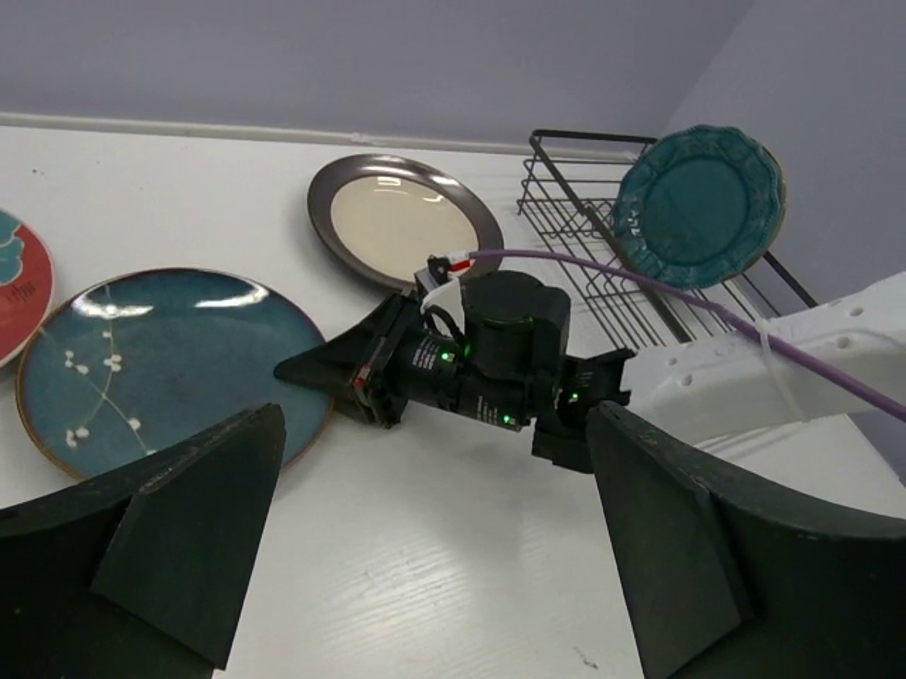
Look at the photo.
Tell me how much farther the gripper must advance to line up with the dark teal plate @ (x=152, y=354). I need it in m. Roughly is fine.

0.18 m

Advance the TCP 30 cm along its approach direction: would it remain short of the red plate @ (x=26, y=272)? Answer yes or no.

No

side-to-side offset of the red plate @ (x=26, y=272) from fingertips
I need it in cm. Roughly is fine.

Left by 33 cm

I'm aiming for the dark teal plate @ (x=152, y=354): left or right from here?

Left

